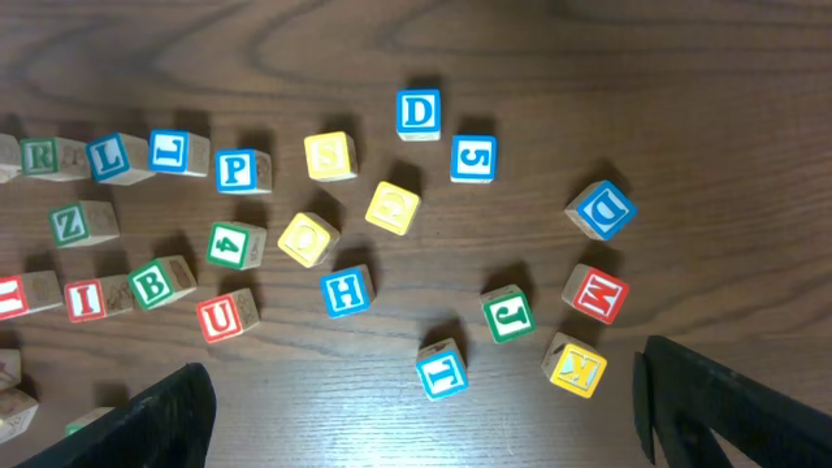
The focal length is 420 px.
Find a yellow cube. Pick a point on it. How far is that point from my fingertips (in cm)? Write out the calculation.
Where the fingertips would meet: at (411, 387), depth ≈ 9.5 cm
Yellow cube: at (329, 154), depth ≈ 30.0 cm
Forward = object depth − fingertip depth = 30.0 − 9.5 = 20.5 cm
Right of the fingertips ≈ -5.9 cm
Down from the fingertips ≈ -9.0 cm
Total distance = √(forward² + right² + down²) = √(20.5² + (-5.9)² + (-9.0)²) = 23.2 cm
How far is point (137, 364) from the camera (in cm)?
34.9
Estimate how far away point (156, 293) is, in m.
0.314
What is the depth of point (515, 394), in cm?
32.3
